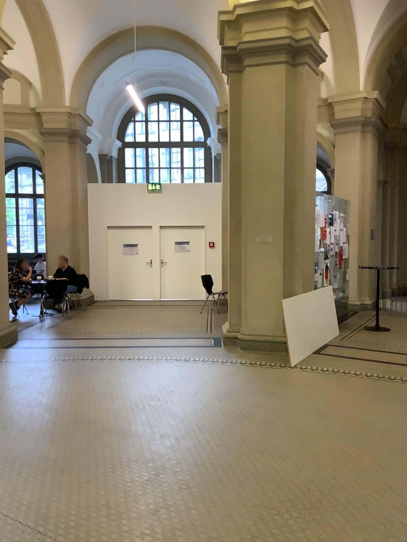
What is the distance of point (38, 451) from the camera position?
3305 millimetres

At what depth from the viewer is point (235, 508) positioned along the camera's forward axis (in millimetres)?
2600

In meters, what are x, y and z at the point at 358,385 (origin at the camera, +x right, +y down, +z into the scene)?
(1.62, 1.22, 4.76)

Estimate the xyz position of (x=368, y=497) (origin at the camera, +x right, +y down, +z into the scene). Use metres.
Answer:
(0.98, 1.37, 2.70)

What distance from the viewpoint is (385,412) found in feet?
13.2

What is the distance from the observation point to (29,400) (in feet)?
14.3

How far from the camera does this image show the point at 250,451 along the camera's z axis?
330 cm

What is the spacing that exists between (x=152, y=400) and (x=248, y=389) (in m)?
0.99

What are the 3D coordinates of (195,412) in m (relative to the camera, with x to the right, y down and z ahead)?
(-0.08, 1.28, 4.03)

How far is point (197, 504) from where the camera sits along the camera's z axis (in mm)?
2645

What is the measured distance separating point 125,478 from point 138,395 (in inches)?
61.2

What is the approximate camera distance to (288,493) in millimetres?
2748

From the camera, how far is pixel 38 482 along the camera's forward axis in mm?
2871

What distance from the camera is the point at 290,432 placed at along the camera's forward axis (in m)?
3.63
